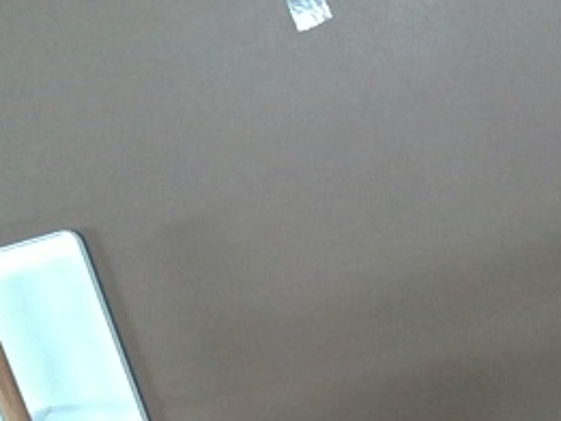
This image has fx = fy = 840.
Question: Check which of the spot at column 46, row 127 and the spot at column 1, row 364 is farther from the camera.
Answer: The spot at column 46, row 127.

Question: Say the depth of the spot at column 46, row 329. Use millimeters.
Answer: 617 millimeters.

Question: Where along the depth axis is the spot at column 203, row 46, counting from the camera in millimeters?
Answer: 575 millimeters.

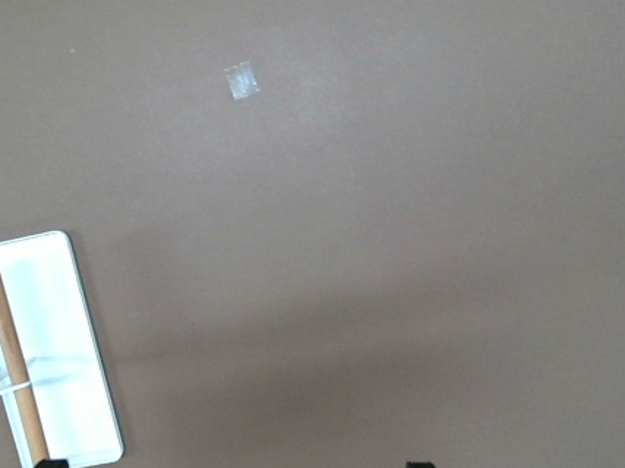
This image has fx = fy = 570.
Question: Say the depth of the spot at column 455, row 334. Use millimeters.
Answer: 550 millimeters.

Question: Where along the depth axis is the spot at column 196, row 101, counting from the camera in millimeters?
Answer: 526 millimeters.

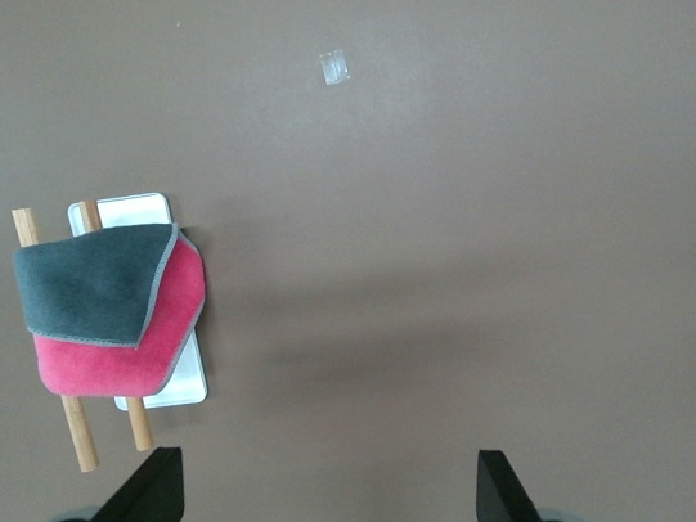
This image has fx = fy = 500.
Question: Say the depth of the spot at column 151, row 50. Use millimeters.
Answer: 508 millimeters.

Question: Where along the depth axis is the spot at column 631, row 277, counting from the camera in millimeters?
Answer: 527 millimeters.

